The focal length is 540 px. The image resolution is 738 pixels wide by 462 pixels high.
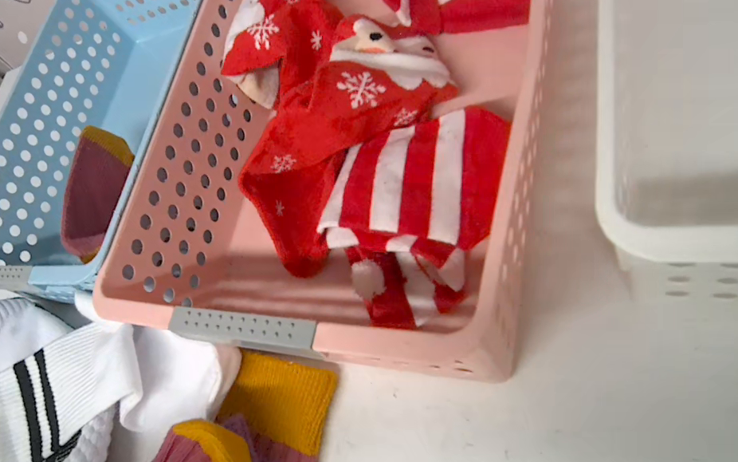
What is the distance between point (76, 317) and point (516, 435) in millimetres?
341

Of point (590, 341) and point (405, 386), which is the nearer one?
point (590, 341)

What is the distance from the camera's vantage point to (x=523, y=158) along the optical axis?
0.211 metres

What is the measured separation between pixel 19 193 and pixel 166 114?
0.208m

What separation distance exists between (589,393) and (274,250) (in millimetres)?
191

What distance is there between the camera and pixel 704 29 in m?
0.289

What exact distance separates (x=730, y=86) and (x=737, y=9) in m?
0.041

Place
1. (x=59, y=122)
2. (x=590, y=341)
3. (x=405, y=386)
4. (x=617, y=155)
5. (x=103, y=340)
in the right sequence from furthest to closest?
(x=59, y=122), (x=103, y=340), (x=405, y=386), (x=590, y=341), (x=617, y=155)

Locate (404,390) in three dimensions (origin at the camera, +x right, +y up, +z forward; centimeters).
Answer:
(1.7, -7.5, 27.0)

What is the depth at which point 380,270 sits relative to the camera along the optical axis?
28.3 cm

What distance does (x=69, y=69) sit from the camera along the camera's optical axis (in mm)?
473

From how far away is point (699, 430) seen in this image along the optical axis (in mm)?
219

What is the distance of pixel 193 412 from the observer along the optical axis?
0.305m

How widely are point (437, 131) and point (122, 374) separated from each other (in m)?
0.232

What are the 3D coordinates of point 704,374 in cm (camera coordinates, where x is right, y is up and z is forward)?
(13.0, -5.3, 22.6)

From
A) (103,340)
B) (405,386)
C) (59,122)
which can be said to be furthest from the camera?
(59,122)

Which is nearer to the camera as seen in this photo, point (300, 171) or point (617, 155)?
point (617, 155)

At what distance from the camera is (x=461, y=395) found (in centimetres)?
25.8

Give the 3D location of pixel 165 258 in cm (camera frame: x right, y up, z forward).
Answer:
(-12.4, -1.5, 31.1)

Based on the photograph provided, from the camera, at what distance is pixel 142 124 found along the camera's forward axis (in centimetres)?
47.2

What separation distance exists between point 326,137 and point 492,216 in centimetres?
9.6

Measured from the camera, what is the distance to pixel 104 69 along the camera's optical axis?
506 millimetres

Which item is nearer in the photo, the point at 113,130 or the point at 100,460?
the point at 100,460
